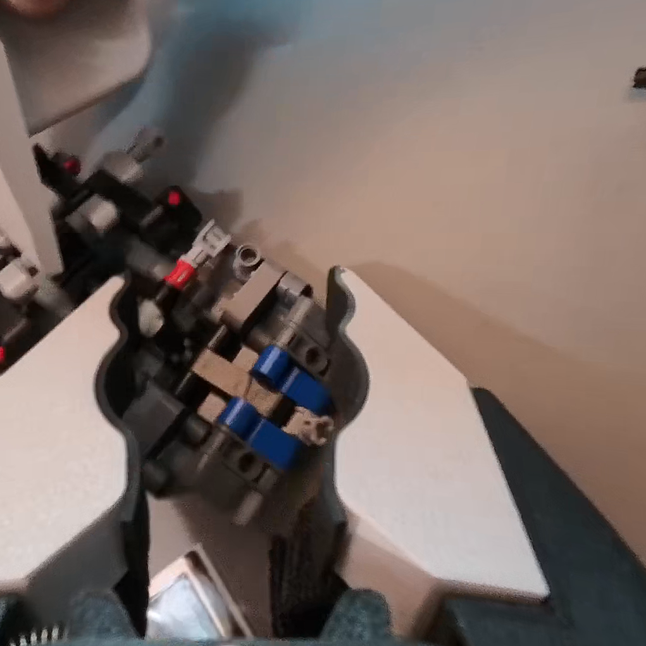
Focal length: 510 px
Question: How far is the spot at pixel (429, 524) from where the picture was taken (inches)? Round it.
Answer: About 3 in.

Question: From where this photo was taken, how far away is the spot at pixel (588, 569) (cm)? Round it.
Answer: About 7 cm.

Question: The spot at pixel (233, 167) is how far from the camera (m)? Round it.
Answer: About 0.17 m.

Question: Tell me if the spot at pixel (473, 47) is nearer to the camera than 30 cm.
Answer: Yes.

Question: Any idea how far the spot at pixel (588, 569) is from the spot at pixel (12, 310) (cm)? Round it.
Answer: About 14 cm.

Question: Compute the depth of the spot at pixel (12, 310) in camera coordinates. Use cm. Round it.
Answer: About 13 cm.

